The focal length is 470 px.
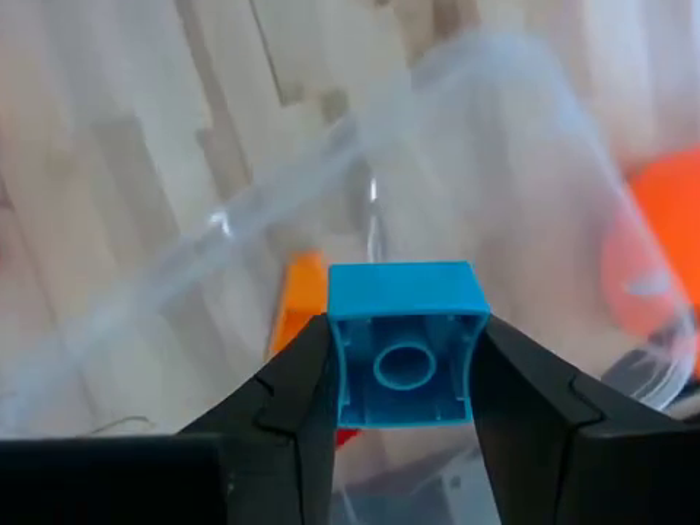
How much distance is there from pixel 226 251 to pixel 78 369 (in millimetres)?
126

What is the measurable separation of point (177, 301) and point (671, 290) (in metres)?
0.305

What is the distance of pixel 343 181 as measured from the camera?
32.2 cm

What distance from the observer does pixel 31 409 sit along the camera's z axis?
0.321 metres

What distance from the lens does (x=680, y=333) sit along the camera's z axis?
10.32 inches

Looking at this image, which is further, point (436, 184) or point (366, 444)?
point (366, 444)

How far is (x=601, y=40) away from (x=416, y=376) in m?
0.338

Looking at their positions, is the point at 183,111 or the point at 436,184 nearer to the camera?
the point at 183,111

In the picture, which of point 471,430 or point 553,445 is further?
point 471,430

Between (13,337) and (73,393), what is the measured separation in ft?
0.169

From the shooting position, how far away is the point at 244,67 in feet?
0.986

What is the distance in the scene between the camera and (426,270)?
0.335ft

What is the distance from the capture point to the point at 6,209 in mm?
296

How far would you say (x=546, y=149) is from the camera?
338 mm

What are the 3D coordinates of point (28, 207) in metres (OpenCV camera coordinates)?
(-0.199, -0.034, 0.298)

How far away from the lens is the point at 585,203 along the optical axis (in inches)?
13.79

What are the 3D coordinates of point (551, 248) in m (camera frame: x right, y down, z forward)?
(0.152, -0.011, 0.353)

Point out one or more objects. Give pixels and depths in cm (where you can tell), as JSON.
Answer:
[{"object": "blue brick", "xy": [406, 343], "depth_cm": 9.2}, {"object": "clear tray", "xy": [486, 131]}]
